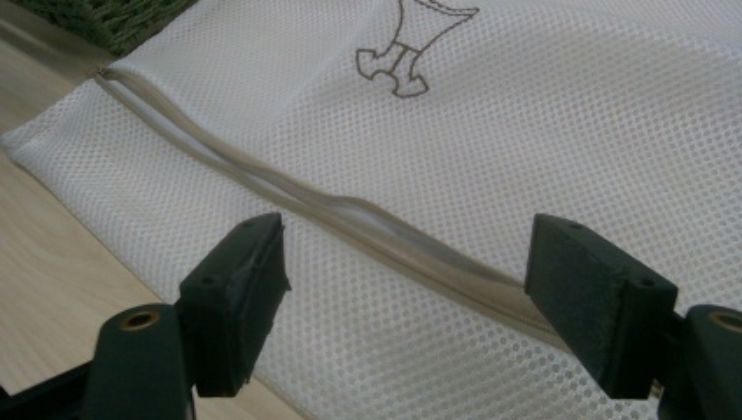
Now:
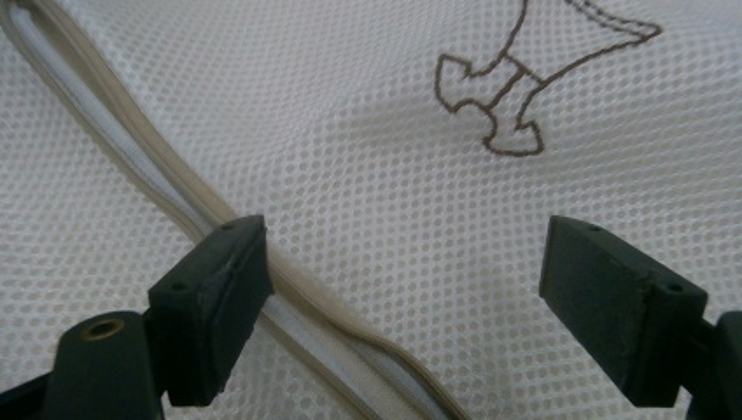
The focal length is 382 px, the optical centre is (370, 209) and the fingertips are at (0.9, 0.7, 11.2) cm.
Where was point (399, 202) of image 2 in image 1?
[349, 135]
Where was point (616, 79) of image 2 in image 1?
[458, 40]
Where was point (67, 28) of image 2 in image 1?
[140, 82]
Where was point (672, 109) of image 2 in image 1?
[493, 49]
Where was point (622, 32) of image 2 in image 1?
[459, 16]
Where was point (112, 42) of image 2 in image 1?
[166, 84]
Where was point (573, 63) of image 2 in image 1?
[434, 38]
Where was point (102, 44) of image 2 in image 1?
[161, 86]
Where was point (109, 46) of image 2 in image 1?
[165, 86]
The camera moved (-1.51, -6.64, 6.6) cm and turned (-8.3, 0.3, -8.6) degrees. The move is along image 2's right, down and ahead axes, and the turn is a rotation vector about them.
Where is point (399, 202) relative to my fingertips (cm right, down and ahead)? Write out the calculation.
In image 1: (349, 135)
Lens distortion: small
With the camera's turn undone = (349, 135) rotated by (8.3, -0.3, 8.6) degrees = (362, 73)
Shift in y = 73 − 202 = -129 px
Pixels from centre = 73 − 209 = -136 px
Depth = (focal length × move down − pixels from centre × move ahead) / shift = (382 × (-6.64) − (-136) × 6.6) / (-129) = (-2536.48 − (-897.6)) / (-129) = -1638.88 / (-129) = 12.7 cm
Right of the camera = (x − centre x) × depth / focal length = (399 − 370) × 12.7 / 382 = 1.0 cm
Down from the camera = (y − centre y) × depth / focal length = (202 − 209) × 12.7 / 382 = -0.2 cm
Offset = (right, down, depth) − fingertips = (1.0, -0.2, 12.7) − (0.9, 0.7, 11.2) = (0.1, -0.9, 1.5) cm
Would closing now pinch that exact spot? no
